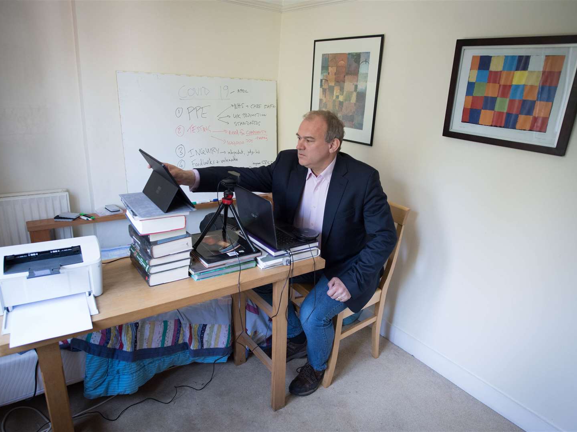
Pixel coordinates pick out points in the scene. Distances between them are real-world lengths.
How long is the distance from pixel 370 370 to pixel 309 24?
236cm

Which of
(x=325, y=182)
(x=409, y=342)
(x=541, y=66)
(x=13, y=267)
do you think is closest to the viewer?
(x=13, y=267)

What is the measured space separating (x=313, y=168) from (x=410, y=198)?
2.12 ft

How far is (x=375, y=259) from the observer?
1.81 metres

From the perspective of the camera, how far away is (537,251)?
171 centimetres

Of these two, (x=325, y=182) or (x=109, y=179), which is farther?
(x=109, y=179)

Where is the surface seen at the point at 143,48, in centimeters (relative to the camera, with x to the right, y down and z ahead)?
(-95, -110, 244)

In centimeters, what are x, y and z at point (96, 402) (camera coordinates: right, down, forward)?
(-95, 93, 185)

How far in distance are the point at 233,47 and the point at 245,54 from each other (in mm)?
111

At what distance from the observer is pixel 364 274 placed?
1.82 metres

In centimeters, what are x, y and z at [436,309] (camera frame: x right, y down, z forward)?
(86, 54, 219)

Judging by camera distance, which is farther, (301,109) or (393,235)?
(301,109)

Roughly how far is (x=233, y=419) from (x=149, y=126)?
74.6 inches

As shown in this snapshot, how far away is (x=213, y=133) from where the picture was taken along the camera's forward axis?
2810 mm

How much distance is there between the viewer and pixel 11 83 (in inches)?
82.8

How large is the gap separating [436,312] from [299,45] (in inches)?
82.2

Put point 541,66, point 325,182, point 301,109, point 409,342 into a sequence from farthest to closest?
point 301,109, point 409,342, point 325,182, point 541,66

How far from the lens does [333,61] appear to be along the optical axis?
253 centimetres

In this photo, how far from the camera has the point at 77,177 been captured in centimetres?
242

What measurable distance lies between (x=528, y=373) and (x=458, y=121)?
1.27 m

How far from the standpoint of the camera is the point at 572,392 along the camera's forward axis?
66.4 inches

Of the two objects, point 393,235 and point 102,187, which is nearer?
point 393,235

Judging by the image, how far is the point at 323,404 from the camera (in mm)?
1959
